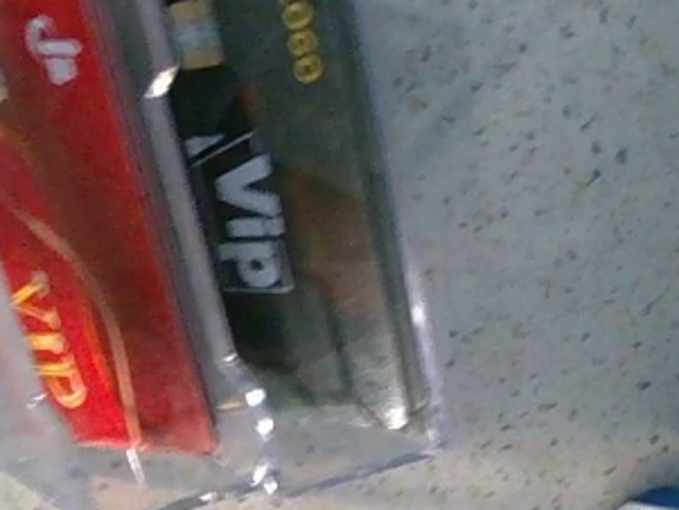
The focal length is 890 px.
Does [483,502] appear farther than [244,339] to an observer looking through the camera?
Yes

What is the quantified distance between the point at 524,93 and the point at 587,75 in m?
0.019

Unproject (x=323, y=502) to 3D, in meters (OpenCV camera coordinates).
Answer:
(-0.004, 0.066, 0.233)

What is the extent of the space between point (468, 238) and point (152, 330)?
0.102 m

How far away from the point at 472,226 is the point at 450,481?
0.240ft

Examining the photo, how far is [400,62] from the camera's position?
21.2cm

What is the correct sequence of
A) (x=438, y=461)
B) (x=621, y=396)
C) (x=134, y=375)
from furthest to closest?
(x=621, y=396), (x=438, y=461), (x=134, y=375)

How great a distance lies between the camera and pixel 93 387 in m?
0.167

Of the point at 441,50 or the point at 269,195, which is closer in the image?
the point at 269,195

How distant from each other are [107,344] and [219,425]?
1.01 inches

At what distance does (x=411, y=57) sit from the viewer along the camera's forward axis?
21.3 cm

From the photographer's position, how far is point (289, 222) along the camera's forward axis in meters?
0.153

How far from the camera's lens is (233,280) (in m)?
0.158

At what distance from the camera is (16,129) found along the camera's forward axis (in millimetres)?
149

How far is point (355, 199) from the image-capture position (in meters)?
0.148

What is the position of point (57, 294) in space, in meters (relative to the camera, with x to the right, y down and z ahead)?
(-0.052, 0.007, 0.161)

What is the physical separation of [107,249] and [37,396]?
0.200 ft

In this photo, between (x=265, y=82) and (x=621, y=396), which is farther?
(x=621, y=396)

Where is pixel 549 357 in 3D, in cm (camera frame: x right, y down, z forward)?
(5.9, 2.9, 25.1)

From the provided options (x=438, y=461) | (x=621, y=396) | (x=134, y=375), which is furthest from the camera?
(x=621, y=396)

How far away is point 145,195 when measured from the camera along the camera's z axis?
0.480ft

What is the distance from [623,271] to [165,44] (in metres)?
0.160

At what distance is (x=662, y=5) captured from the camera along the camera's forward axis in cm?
23.8
